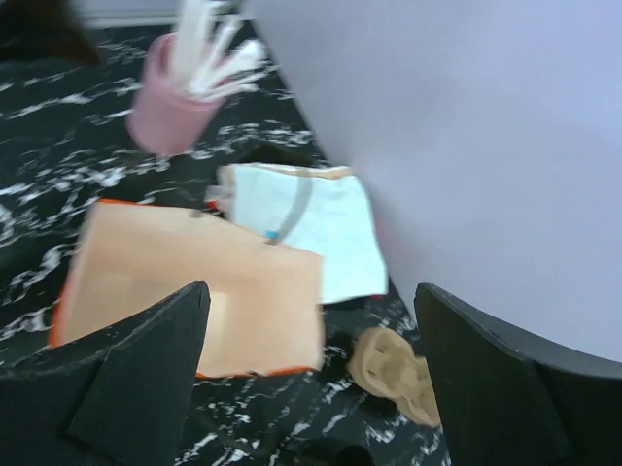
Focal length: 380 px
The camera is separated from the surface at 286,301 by 371 millimeters.
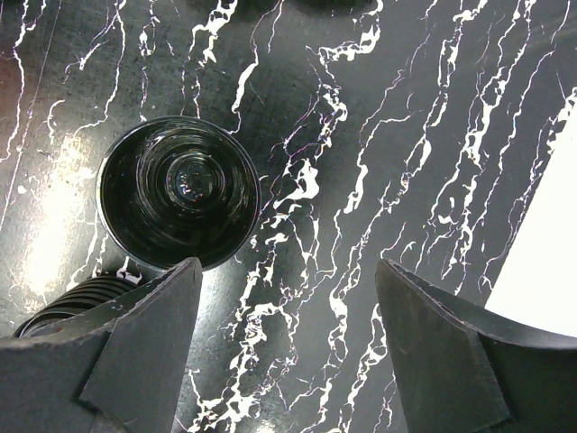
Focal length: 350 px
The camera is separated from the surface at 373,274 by 388 millimeters.
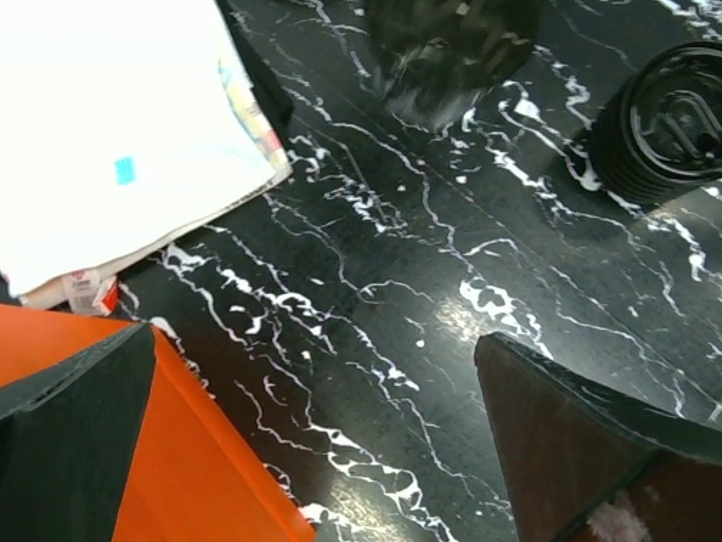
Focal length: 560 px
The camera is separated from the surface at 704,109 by 382 millimeters.
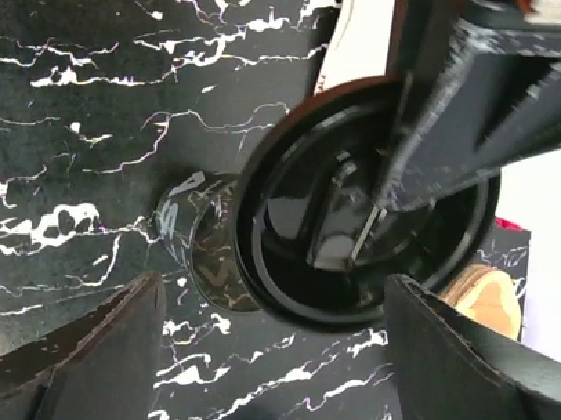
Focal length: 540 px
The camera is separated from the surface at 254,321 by 452 millimeters.
